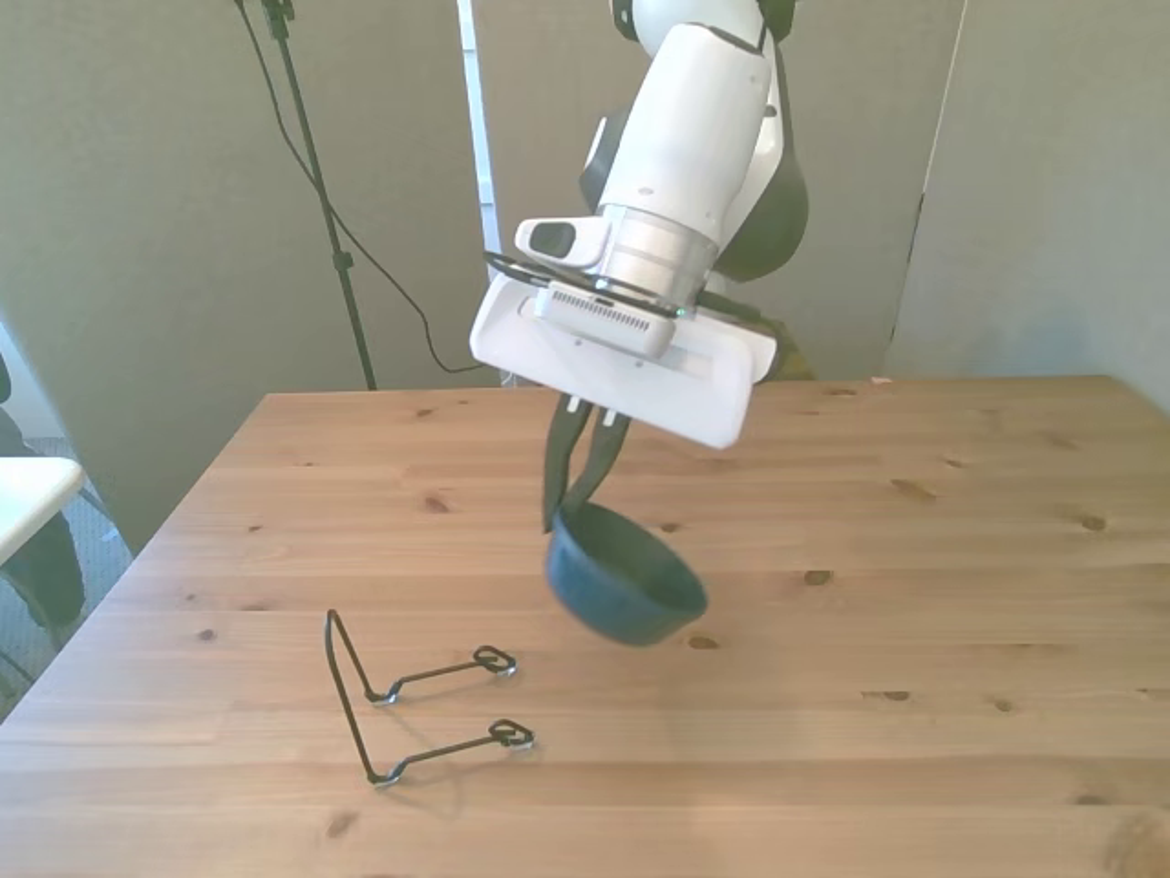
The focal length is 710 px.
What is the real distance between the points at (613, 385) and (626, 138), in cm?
16.1
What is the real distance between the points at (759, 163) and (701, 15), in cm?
17.5
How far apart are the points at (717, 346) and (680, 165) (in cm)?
11.4
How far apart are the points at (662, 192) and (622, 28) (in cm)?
48.0
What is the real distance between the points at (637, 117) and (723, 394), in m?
0.19
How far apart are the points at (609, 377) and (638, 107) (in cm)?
17.5
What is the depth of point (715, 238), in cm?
46.4
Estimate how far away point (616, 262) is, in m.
0.45
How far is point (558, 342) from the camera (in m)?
0.49
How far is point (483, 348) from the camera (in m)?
0.50
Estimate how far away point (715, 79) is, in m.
0.43
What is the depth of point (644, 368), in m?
0.47
